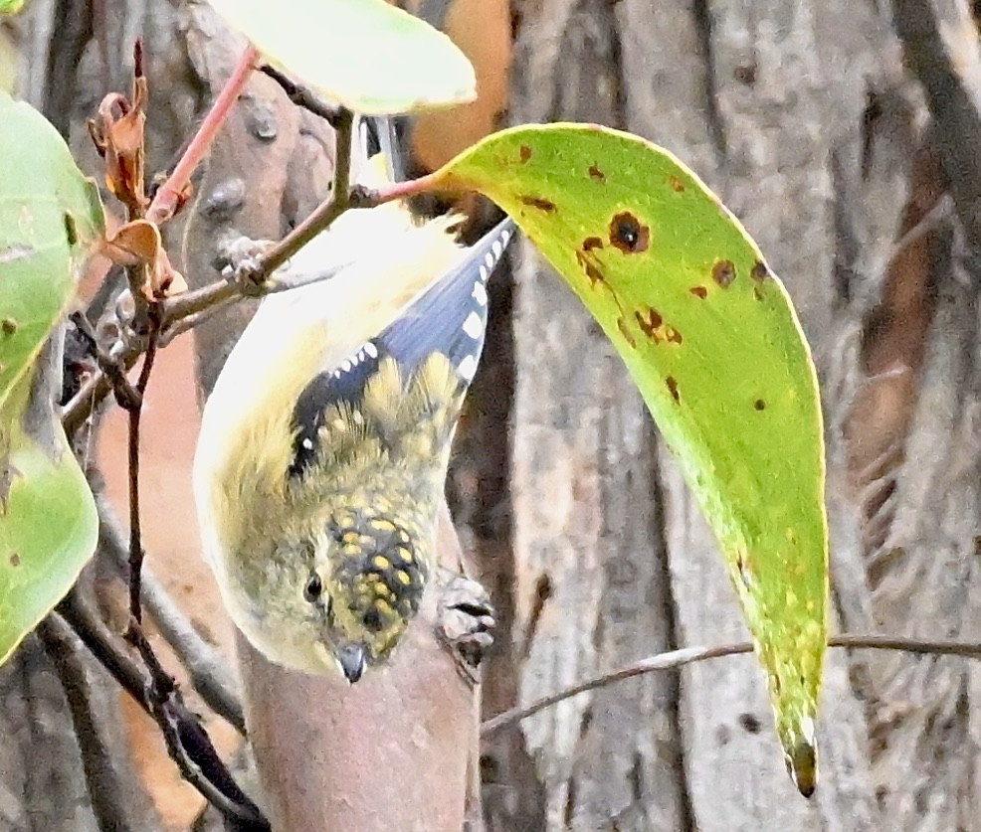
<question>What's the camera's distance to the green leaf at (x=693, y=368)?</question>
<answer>28.5 cm</answer>
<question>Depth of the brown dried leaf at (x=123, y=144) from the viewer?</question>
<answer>28.2 cm</answer>
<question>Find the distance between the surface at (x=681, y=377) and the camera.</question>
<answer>28.6 cm</answer>
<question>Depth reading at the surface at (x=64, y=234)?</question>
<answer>26.9 cm</answer>
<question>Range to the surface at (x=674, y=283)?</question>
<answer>28.2 cm</answer>
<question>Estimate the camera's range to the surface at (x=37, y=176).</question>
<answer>27.0 cm</answer>
